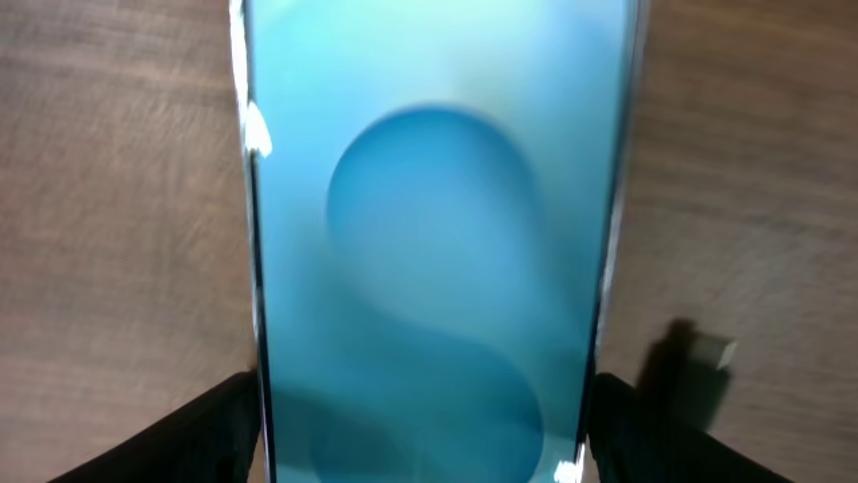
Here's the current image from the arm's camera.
Before approaching the phone at (x=433, y=183), the arm must first move 0 cm right and 5 cm up.
